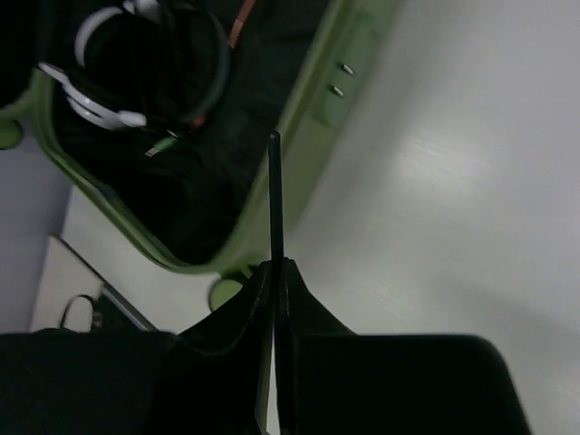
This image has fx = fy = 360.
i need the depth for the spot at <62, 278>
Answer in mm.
640 millimeters
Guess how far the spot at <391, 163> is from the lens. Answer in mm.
319 millimeters
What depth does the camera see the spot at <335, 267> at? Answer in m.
0.350 meters
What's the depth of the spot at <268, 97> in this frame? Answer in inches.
14.5 inches
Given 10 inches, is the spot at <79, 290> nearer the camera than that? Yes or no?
no
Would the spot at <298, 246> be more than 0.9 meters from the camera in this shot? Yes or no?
no
